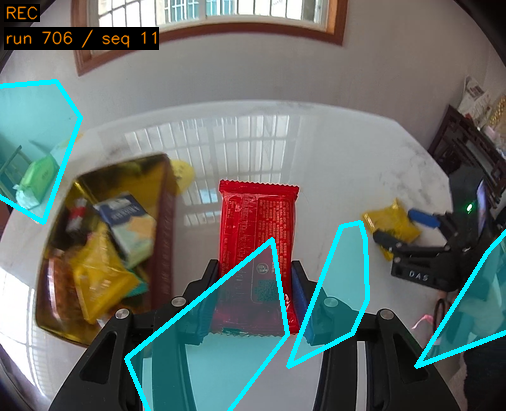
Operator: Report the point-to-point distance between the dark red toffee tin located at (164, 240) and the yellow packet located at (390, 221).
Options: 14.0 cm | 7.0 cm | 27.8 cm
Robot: 27.8 cm
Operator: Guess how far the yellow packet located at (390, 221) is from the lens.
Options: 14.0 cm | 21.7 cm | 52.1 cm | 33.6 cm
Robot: 21.7 cm
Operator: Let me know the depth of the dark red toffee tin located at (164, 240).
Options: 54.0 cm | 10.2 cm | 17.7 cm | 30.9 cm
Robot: 17.7 cm
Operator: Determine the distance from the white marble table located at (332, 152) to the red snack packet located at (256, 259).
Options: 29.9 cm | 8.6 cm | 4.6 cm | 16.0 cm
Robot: 29.9 cm
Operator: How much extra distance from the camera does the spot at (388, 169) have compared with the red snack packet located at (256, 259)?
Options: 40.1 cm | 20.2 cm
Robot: 20.2 cm
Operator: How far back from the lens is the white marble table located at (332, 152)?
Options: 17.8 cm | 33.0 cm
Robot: 33.0 cm
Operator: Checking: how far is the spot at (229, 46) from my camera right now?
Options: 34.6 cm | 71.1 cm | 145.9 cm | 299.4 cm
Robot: 71.1 cm
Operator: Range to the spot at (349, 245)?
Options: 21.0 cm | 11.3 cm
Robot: 21.0 cm
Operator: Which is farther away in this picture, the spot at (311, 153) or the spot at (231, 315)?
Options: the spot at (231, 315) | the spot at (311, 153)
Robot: the spot at (311, 153)
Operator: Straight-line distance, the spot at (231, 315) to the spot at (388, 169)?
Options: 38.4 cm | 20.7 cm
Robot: 38.4 cm
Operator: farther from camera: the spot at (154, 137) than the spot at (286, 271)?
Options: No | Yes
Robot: Yes
